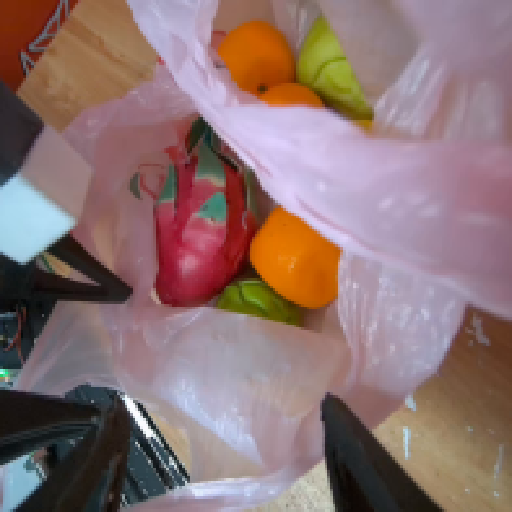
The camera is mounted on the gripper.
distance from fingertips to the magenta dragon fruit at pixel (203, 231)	12.2 cm
